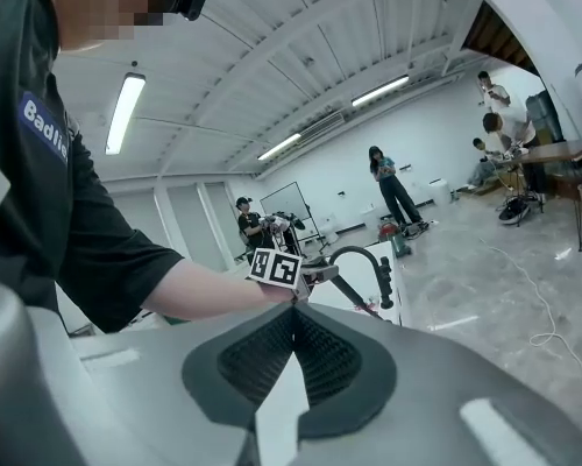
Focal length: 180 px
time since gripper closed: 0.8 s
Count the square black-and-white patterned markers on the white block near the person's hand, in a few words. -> Two markers
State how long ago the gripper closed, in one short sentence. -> The gripper closed 0.8 s ago.
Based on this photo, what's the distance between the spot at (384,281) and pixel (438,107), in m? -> 5.00
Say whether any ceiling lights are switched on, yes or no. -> Yes, they are.
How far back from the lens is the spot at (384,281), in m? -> 0.71
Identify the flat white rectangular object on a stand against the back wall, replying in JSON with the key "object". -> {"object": "whiteboard"}
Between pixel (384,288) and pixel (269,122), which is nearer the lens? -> pixel (384,288)
